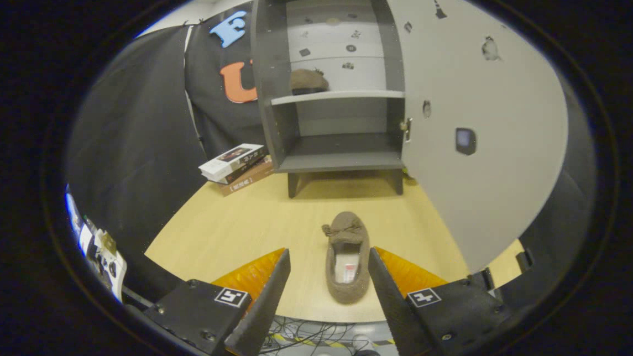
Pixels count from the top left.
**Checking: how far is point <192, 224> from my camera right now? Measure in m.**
0.468 m.

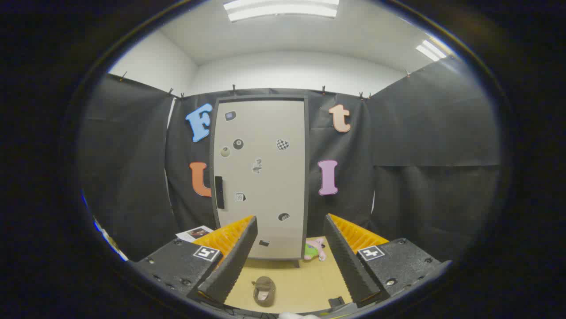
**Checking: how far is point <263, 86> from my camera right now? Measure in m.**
1.214 m.

